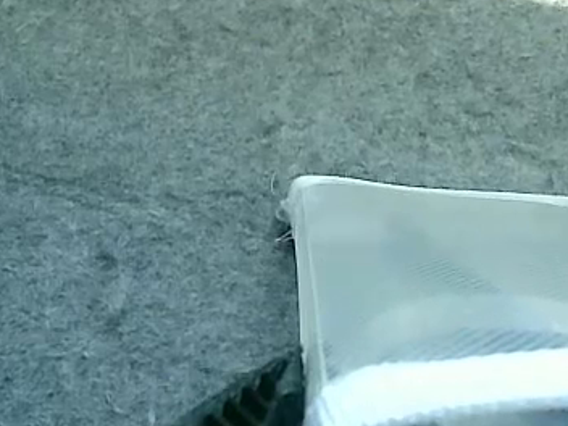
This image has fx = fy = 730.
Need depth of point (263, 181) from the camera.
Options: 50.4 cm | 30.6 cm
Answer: 30.6 cm
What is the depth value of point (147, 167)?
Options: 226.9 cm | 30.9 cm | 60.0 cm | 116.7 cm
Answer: 30.9 cm
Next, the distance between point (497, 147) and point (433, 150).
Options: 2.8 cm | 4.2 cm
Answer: 2.8 cm
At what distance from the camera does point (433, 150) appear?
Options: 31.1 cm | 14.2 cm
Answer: 31.1 cm
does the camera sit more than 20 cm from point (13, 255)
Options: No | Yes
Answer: Yes
